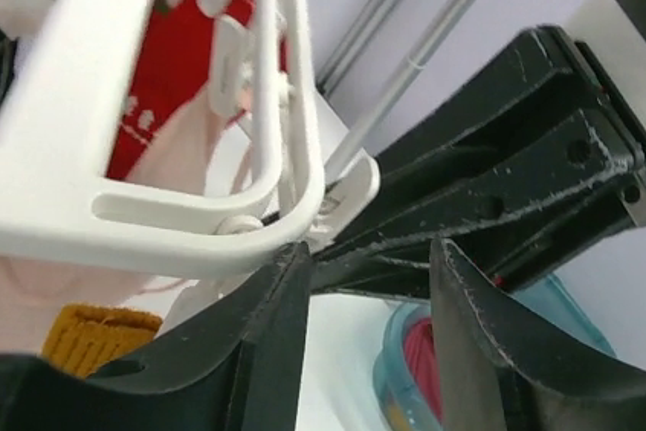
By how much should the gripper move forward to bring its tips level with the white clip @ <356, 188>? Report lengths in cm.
4 cm
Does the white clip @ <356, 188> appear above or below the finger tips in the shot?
above
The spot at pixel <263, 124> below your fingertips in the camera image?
no
